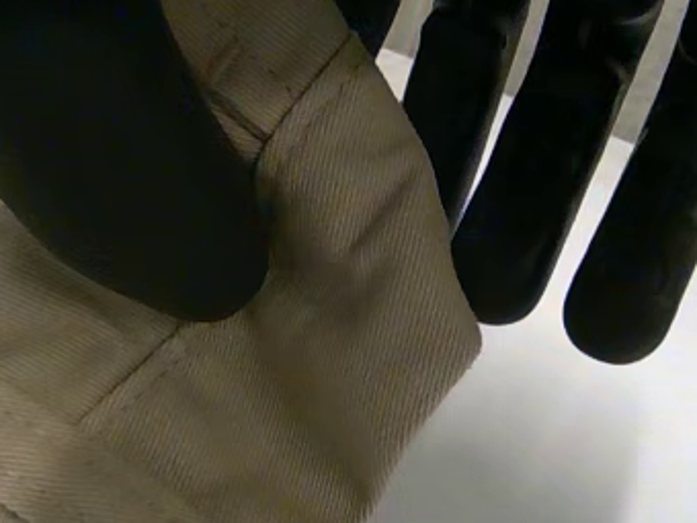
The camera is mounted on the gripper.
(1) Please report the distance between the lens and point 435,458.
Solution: Point 435,458 sits about 29.9 cm away.
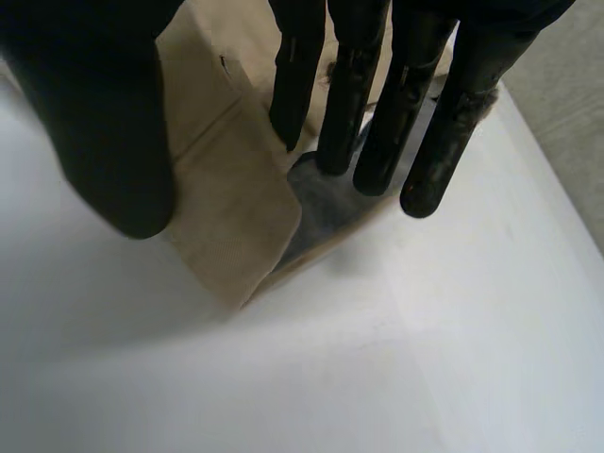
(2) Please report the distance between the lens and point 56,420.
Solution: Point 56,420 sits about 19.2 cm away.
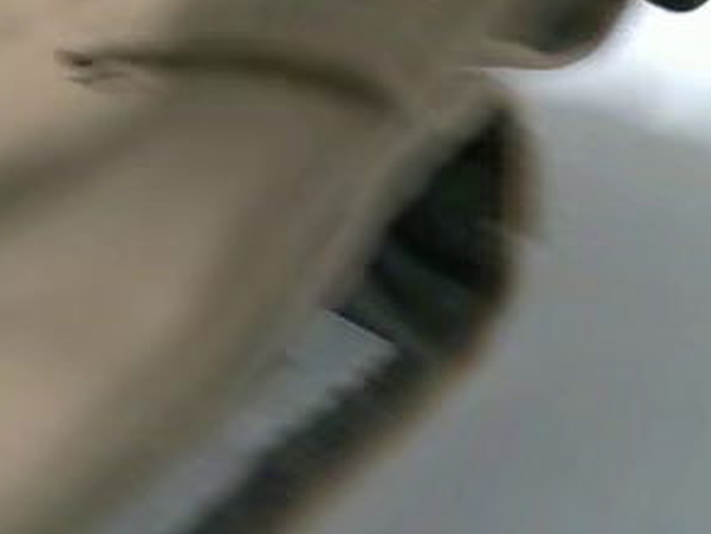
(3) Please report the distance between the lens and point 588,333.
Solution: Point 588,333 sits about 24.5 cm away.
